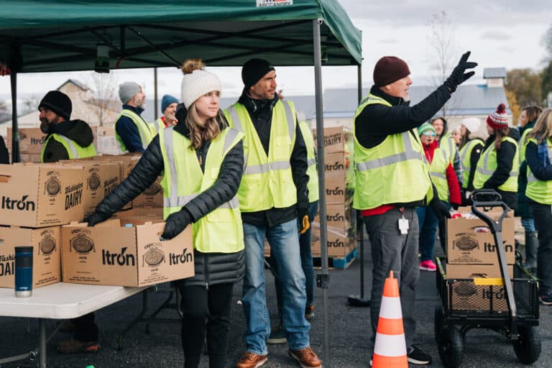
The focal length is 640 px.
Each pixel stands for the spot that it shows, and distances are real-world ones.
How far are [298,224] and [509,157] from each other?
3604mm

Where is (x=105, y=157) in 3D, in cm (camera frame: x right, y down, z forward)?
(-136, -21, 510)

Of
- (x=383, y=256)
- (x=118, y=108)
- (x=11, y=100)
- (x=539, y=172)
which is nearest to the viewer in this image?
(x=383, y=256)

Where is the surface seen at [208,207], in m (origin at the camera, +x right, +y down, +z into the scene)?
(-0.39, 0.13, 3.66)

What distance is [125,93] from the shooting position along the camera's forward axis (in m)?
6.92

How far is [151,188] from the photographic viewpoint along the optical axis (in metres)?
4.75

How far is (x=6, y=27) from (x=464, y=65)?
283cm

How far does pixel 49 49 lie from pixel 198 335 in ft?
13.4

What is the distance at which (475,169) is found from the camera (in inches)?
329

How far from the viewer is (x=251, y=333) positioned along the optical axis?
14.7 feet

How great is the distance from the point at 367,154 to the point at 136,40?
313cm

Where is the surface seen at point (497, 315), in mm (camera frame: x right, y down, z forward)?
(1490, 889, 4324)

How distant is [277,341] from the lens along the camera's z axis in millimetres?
5098

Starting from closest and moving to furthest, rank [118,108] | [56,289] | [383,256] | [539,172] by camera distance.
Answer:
[56,289] < [383,256] < [539,172] < [118,108]

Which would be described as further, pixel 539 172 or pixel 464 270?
pixel 539 172

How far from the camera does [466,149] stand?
8.82 m

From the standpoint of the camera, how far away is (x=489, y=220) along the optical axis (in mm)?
4246

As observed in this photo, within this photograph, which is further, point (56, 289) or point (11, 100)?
point (11, 100)

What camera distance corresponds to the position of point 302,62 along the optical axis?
691cm

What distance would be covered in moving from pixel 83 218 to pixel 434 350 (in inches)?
111

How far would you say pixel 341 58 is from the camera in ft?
21.8

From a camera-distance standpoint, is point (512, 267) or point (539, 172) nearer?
point (512, 267)

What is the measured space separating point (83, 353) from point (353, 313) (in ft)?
8.40
